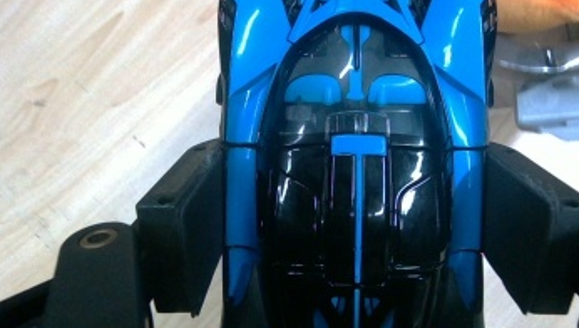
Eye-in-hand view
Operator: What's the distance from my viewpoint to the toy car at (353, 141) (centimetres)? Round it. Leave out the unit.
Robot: 7
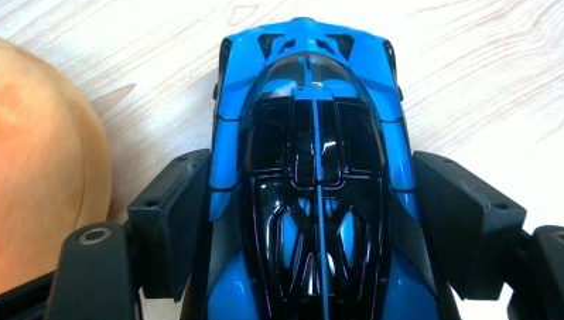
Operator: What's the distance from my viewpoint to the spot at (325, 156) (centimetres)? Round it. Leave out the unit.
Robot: 8
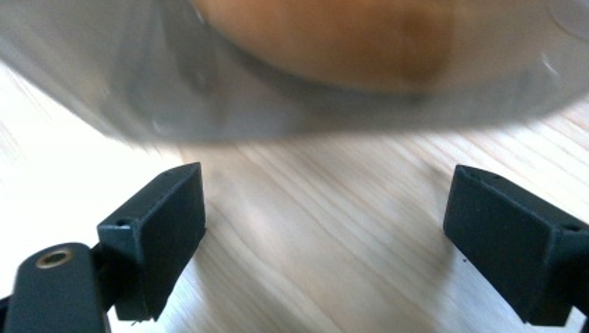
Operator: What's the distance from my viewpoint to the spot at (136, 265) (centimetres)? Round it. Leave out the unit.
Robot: 6
